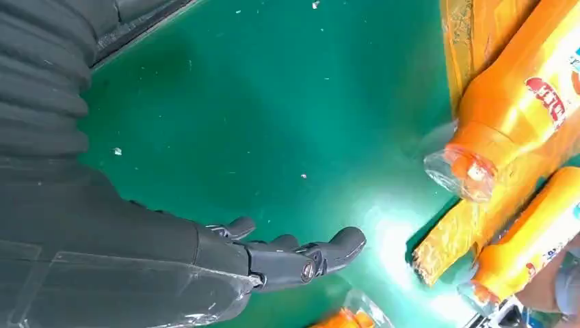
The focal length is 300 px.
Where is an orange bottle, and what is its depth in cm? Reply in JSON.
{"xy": [520, 100], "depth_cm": 24.6}
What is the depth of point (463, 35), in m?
0.252
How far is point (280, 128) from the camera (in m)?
0.200
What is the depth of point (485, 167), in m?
0.257
